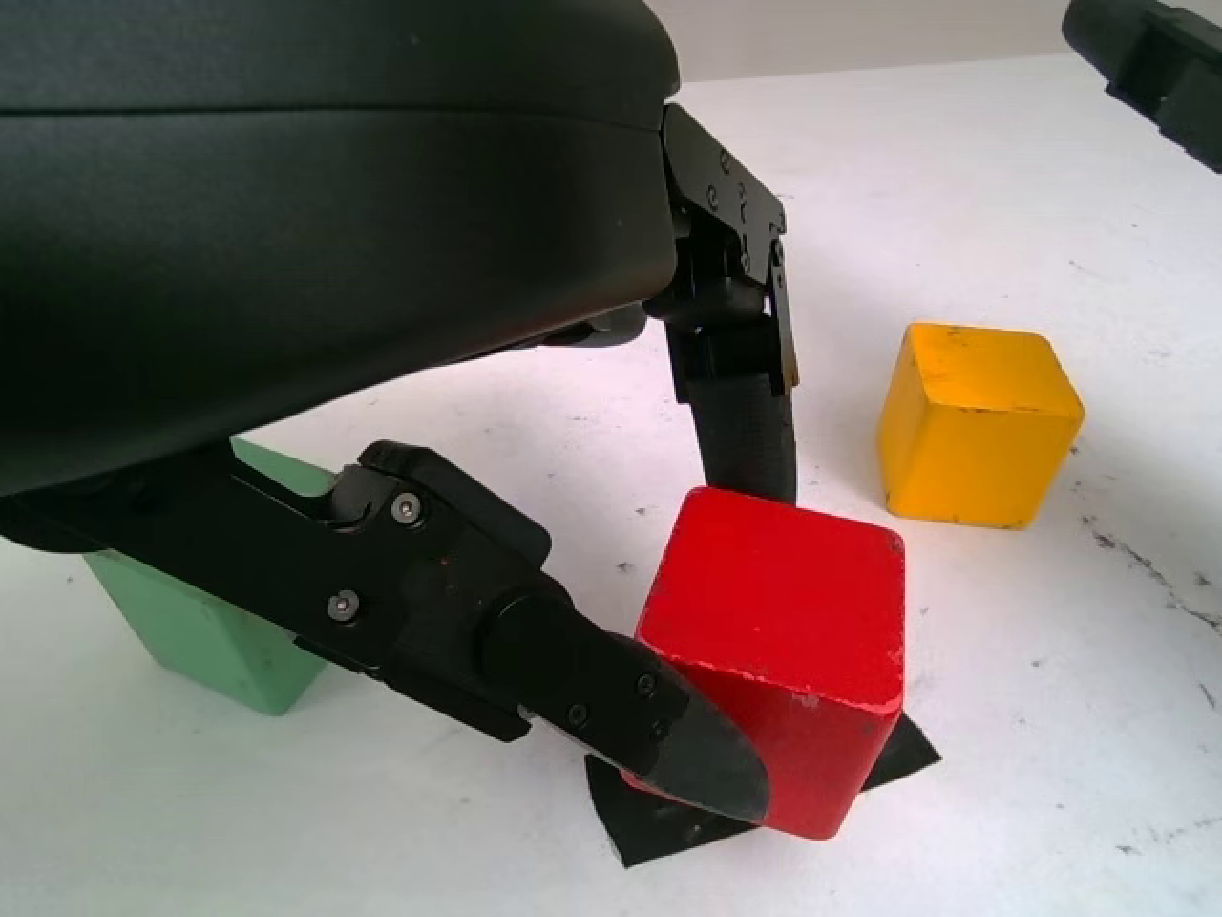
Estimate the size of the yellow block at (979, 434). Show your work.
Physical size ≈ 6.2 cm
Opposite edges: (970, 522), (991, 328)
Size in the image = √((991 − 970)² + (522 − 328)²) = 195 px
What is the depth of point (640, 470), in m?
0.257
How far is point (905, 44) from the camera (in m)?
0.600
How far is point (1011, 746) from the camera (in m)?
0.182
